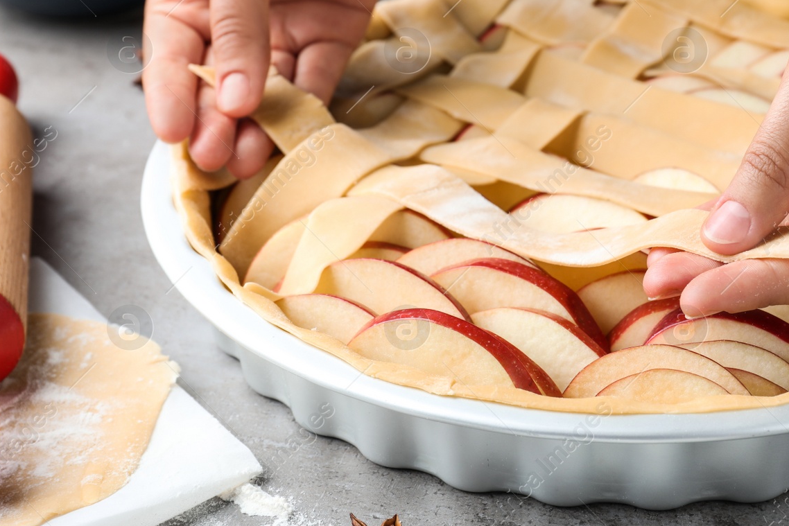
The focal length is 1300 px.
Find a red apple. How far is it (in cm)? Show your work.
Location: (450, 351)
Endpoints: (363, 329), (552, 380)
Size in the image = √((552 − 363)² + (380 − 329)²) = 196 px
True size ≈ 5.3 cm
Depth = focal length × true size ÷ size in the image = 1300 × 5.3 ÷ 196 = 35.2 cm
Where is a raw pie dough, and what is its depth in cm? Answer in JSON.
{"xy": [592, 143], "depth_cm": 46.9}
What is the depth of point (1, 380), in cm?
38.9
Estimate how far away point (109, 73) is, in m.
0.609
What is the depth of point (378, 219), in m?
0.403
